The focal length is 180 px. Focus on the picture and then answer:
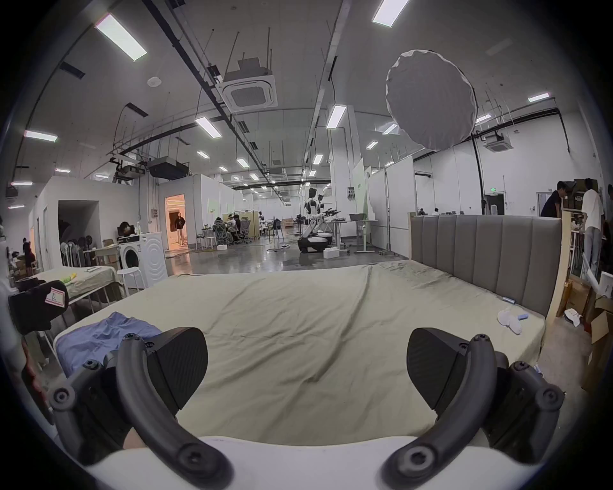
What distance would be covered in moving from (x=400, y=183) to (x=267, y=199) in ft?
21.11

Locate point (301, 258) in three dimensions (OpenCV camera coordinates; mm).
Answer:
(-106, 285, 3954)

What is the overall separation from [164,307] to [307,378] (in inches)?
30.14

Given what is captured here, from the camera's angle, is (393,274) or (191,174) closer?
(393,274)

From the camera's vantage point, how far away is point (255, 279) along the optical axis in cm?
111.7

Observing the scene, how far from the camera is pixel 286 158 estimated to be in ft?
28.63

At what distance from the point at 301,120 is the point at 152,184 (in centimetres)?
712.1

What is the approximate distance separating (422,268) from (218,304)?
120.9 centimetres

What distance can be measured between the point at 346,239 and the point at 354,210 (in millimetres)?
1098

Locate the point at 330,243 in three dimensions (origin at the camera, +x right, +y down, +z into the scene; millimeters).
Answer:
(670, -61, 4932)

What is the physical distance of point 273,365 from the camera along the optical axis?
382 mm

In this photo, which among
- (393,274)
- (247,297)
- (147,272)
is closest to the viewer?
(247,297)

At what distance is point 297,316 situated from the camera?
2.065 ft

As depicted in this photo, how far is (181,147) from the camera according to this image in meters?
6.76

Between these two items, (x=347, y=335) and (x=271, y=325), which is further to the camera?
(x=271, y=325)

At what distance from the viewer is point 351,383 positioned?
309 mm

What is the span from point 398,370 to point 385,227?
3.74 meters

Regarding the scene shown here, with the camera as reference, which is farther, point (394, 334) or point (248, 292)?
point (248, 292)

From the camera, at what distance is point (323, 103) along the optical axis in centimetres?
553.4

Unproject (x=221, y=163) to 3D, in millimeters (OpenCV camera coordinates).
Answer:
(-4476, -4339, 8285)

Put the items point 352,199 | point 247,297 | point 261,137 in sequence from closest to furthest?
point 247,297
point 352,199
point 261,137

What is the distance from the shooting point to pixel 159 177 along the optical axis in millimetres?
5548

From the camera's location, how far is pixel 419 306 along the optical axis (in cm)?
59.7
